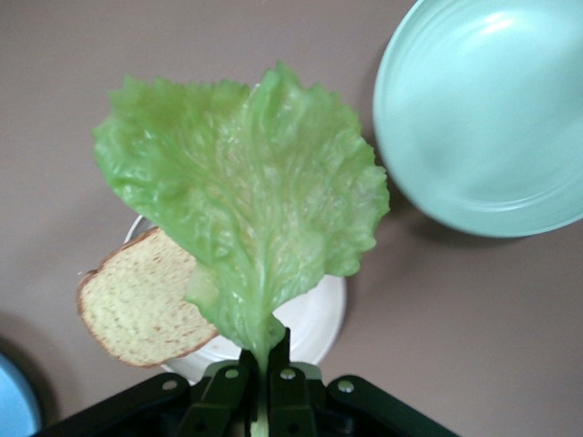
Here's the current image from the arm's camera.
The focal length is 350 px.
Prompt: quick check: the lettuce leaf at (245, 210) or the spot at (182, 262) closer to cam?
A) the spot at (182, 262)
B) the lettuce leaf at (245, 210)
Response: B

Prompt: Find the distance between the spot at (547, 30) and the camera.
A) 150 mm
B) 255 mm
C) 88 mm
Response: B

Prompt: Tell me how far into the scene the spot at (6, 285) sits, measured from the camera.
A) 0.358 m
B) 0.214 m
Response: A

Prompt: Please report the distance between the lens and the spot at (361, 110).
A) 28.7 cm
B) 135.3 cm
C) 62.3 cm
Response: A

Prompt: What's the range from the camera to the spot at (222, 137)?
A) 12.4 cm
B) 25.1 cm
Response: A

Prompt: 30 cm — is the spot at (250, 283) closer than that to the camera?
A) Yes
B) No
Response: A

